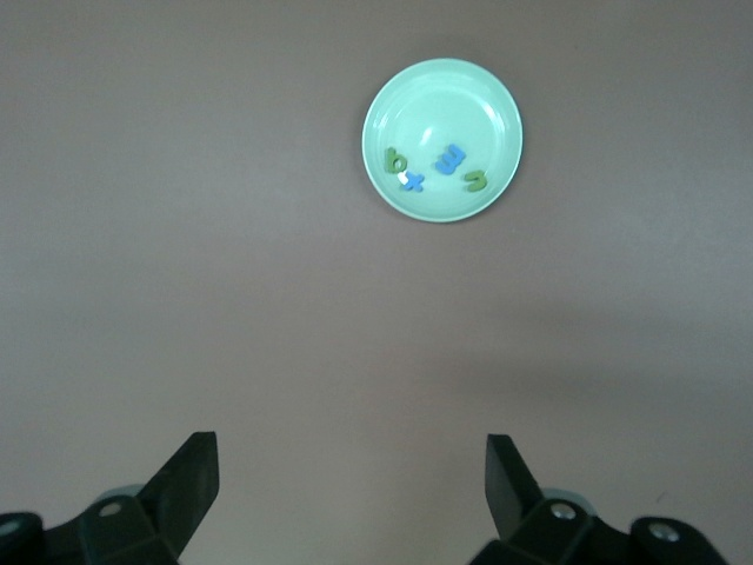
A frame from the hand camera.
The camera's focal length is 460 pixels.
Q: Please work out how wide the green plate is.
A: roughly 7.9 inches
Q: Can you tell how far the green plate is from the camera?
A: roughly 22.9 inches
